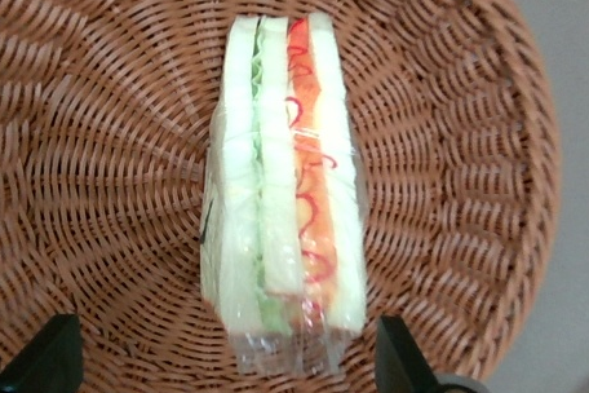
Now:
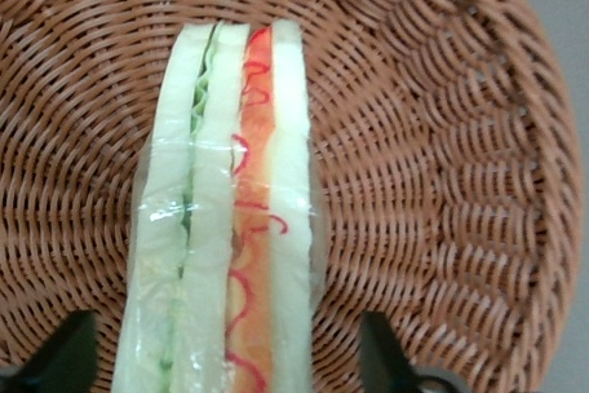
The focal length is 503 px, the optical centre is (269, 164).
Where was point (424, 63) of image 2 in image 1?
[427, 49]
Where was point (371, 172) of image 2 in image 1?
[386, 140]
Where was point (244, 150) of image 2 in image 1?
[298, 108]
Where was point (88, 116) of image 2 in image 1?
[151, 95]
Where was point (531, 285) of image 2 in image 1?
[521, 225]
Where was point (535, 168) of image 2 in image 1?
[520, 129]
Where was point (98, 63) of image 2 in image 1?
[160, 51]
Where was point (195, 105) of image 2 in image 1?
[254, 76]
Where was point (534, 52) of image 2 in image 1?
[516, 34]
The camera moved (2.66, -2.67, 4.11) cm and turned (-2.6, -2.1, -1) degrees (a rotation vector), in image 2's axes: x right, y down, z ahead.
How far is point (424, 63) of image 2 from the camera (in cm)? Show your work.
Same point in image 1: (427, 49)
Lens distortion: small
Without the rotation = (427, 49) rotated by (2.6, 2.1, 1) degrees = (452, 26)
Parallax in y = 26 - 63 = -37 px
Pixels from centre = 26 - 164 = -138 px
Depth = (focal length · move down - pixels from centre · move ahead) / parallax = (503 · (-2.67) - (-138) · 4.11) / (-37) = (-1343.01 - (-567.18)) / (-37) = -775.83 / (-37) = 21.0 cm
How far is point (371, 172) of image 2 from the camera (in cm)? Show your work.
Same point in image 1: (386, 140)
Lens distortion: small
Without the rotation = (386, 140) rotated by (2.6, 2.1, 1) degrees = (407, 119)
Parallax in y = 119 - 172 = -53 px
Pixels from centre = 119 - 164 = -45 px
Depth = (focal length · move down - pixels from centre · move ahead) / parallax = (503 · (-2.67) - (-45) · 4.11) / (-53) = (-1343.01 - (-184.95)) / (-53) = -1158.06 / (-53) = 21.9 cm
